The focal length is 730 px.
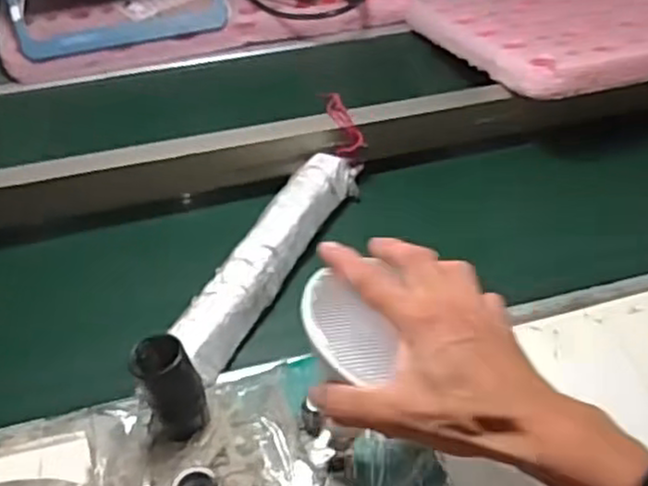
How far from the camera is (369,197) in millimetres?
798

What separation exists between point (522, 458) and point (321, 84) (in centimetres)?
84.8

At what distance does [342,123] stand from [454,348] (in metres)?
0.40

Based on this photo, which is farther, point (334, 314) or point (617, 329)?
point (617, 329)

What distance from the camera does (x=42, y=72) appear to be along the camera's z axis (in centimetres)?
94.2

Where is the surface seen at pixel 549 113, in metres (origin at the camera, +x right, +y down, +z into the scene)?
(0.244, -0.139, 0.775)

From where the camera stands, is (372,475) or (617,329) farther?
(617,329)

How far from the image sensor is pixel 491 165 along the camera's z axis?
2.593 feet

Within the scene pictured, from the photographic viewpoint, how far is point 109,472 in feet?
1.62

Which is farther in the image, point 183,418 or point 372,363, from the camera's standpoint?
point 183,418

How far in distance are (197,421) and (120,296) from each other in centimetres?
28.2

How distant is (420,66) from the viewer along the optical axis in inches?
40.21

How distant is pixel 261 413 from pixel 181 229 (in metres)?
0.32

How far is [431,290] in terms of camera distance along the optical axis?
0.42m

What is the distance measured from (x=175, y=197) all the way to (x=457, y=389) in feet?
1.65

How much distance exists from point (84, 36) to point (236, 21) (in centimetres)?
18.5

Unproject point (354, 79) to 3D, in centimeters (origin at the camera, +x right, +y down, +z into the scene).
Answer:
(4.8, -23.9, 108.1)

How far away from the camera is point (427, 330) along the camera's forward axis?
385mm

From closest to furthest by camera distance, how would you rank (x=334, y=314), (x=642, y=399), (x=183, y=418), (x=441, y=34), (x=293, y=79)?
(x=334, y=314)
(x=183, y=418)
(x=642, y=399)
(x=441, y=34)
(x=293, y=79)

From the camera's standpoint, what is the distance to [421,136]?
77.0cm

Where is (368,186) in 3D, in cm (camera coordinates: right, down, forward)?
(5.0, -6.1, 79.7)

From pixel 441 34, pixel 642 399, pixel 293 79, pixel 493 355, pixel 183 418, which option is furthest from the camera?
pixel 293 79

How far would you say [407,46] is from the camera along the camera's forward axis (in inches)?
40.30
